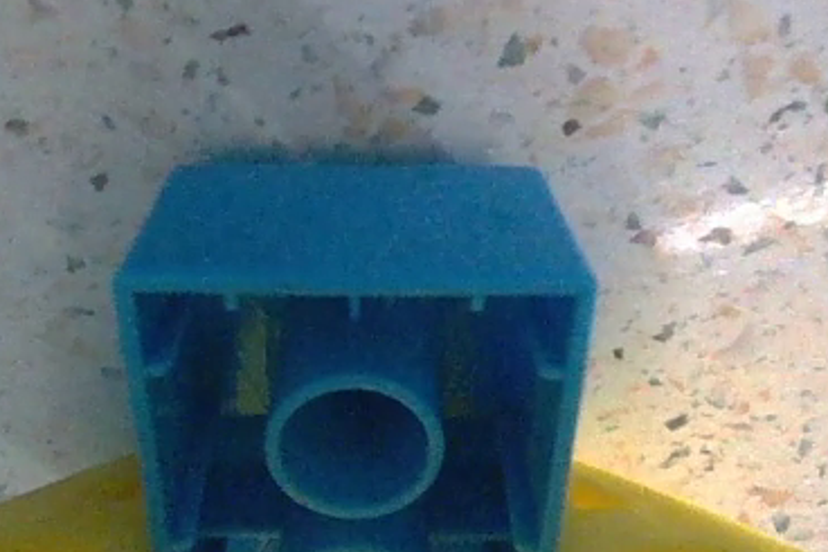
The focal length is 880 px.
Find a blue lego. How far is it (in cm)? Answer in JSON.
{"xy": [356, 339], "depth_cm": 6.6}
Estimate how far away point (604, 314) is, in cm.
8.5
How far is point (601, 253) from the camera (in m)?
0.082
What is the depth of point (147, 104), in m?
0.077
